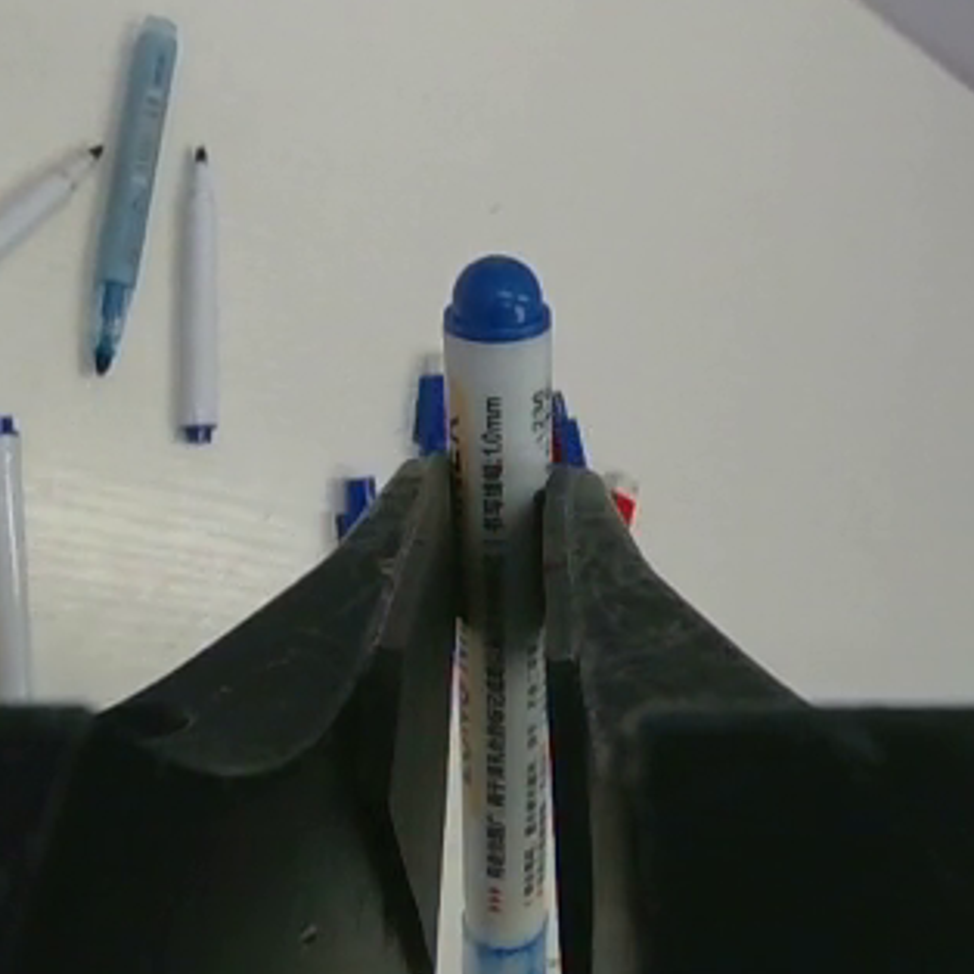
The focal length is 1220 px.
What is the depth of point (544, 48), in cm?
47.2
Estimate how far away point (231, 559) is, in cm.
35.5
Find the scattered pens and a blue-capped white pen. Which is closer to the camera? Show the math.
Scattered pens: at (134, 184), depth ≈ 33.9 cm
Blue-capped white pen: at (500, 404), depth ≈ 13.0 cm
Comparison: 13.0 < 33.9
Closer: blue-capped white pen
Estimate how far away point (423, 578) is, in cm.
10.9
